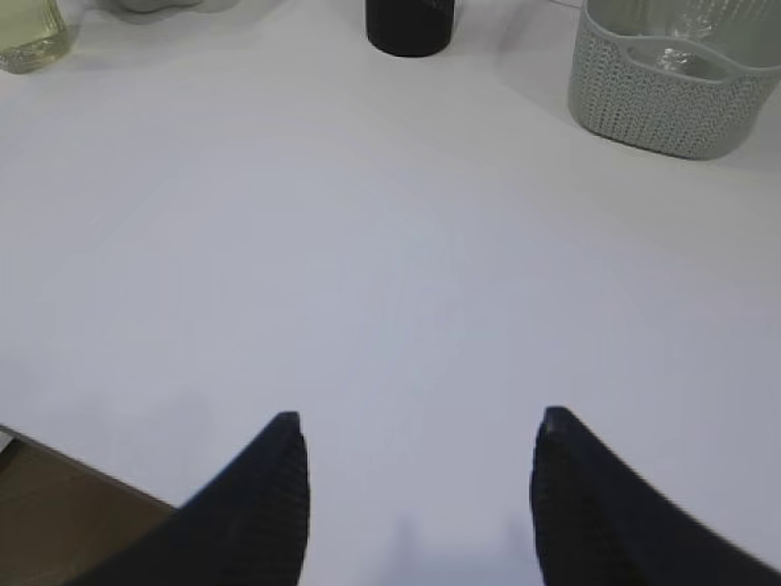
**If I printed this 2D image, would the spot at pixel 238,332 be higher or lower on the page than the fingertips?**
higher

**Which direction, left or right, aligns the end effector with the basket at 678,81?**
right

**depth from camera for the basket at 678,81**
0.45 m

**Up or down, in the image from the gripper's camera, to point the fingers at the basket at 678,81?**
up

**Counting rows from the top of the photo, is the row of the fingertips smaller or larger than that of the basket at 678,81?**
larger

